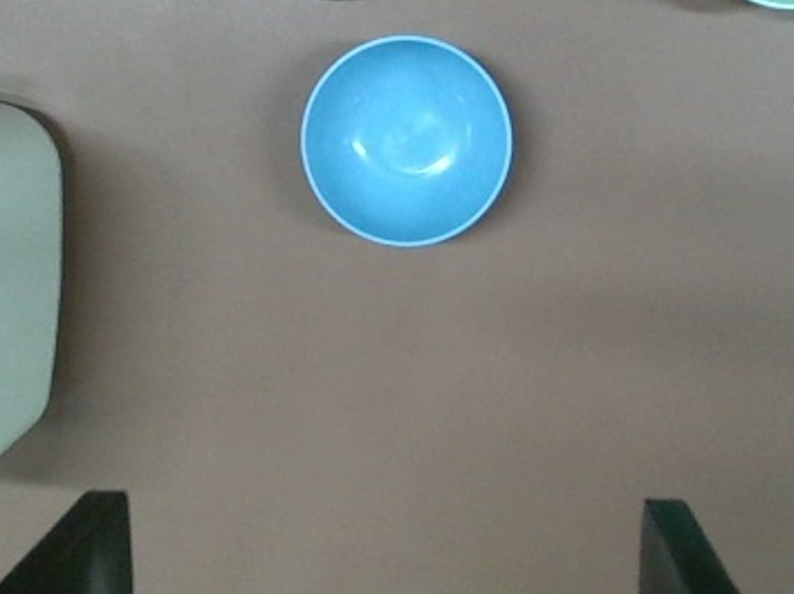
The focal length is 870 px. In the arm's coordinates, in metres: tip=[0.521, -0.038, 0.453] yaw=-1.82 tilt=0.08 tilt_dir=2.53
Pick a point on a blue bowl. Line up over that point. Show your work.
Blue bowl: pixel (407, 142)
Going straight down, the gripper lands at: (445, 205)
Offset right in the image ~ -0.026 m
Offset up in the image ~ 0.042 m
Image right, in the arm's axes = (cos(yaw), sin(yaw)) = (cos(-1.82), sin(-1.82)) = (-0.247, -0.969)
Image up, in the arm's axes = (-sin(yaw), cos(yaw)) = (0.969, -0.247)
Move = offset right * image right + offset up * image up = -0.026 * (-0.247, -0.969) + 0.042 * (0.969, -0.247) = (0.047, 0.015) m
New position = tip + move = (0.521, -0.038) + (0.047, 0.015) = (0.568, -0.023) m
Length of the move = sqrt(0.047**2 + 0.015**2) = 0.049 m
Lined up before moving (within 0.02 m)? 0.049 >= 0.02, so no
